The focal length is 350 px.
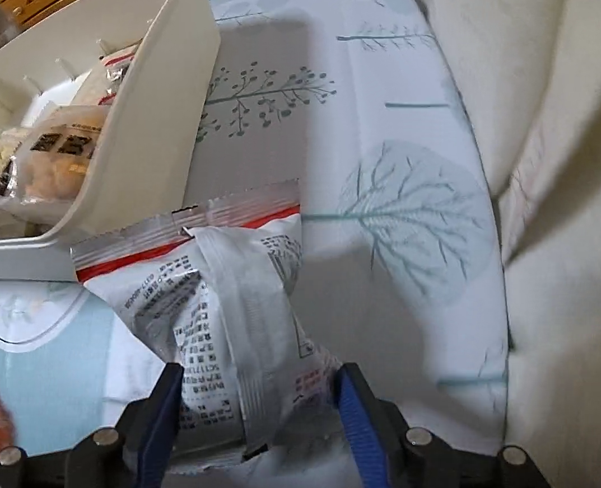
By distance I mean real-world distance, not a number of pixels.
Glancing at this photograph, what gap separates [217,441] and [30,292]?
202 millimetres

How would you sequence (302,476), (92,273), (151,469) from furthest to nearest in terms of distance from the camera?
(302,476), (92,273), (151,469)

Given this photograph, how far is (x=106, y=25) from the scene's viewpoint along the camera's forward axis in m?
0.232

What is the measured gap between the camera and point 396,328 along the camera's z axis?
159mm

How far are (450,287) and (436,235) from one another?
2.8 cm

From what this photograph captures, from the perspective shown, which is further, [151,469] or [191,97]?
[191,97]

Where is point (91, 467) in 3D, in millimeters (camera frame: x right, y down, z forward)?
(-45, 49, 54)

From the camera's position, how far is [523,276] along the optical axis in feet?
0.449

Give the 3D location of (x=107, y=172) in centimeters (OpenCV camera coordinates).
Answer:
(-7.3, -2.9, 11.5)

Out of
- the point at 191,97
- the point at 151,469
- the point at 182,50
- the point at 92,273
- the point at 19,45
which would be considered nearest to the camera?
the point at 151,469

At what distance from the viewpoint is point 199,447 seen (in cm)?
9.6

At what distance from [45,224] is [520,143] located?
25.5cm

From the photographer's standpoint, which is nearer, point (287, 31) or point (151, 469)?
point (151, 469)

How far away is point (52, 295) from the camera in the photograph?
0.191m

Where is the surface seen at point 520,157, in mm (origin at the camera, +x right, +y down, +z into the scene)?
(109, -45, 140)

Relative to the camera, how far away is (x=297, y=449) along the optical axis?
0.143 m

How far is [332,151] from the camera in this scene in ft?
0.654

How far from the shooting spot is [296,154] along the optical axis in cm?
20.2

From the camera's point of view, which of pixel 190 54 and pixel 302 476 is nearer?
pixel 302 476

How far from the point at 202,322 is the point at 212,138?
0.491 ft

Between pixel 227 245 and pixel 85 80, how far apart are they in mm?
256

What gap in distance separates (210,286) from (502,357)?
0.472ft

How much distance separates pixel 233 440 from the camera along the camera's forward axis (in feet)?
0.324
